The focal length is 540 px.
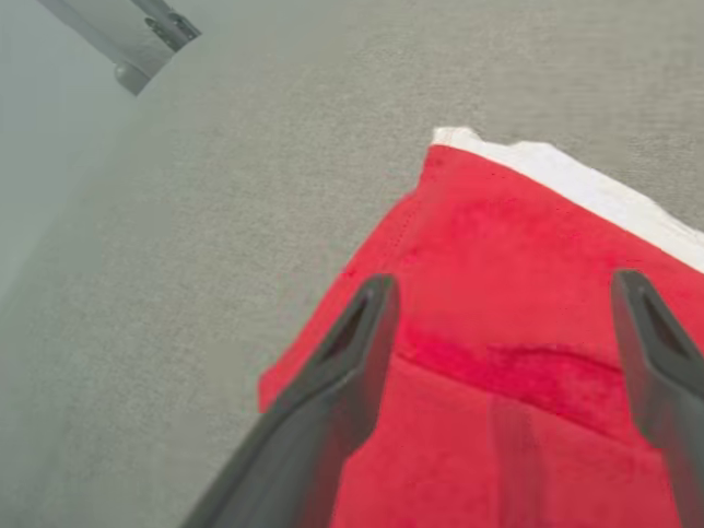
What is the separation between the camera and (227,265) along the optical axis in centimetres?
35.2

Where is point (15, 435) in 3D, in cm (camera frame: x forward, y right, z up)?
(42.9, -22.3, -11.7)

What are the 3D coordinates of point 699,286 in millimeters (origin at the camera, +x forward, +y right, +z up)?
(149, 107, -8)

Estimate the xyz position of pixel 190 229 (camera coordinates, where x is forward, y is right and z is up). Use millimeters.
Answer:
(398, -104, 24)

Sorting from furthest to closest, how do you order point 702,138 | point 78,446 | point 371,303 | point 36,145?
1. point 36,145
2. point 78,446
3. point 702,138
4. point 371,303

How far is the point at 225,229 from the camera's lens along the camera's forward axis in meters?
0.371

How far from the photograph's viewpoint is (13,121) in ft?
2.927

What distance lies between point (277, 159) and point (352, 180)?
8.0cm

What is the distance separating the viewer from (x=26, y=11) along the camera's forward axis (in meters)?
0.926

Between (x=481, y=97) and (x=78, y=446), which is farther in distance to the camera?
(x=78, y=446)

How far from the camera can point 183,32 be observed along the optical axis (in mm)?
1130

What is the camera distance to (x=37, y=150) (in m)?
0.920

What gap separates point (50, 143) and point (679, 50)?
937 mm

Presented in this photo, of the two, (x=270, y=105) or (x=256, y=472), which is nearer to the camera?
(x=256, y=472)

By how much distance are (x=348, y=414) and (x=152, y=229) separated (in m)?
0.377

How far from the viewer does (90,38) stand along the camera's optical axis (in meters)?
1.014

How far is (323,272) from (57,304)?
0.274 meters

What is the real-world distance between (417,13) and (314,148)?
12.8cm

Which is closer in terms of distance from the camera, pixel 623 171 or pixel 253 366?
pixel 623 171

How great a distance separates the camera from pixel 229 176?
402mm

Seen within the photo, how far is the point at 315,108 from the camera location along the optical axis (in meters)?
0.382

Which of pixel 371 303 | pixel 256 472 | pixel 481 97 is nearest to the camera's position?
pixel 256 472
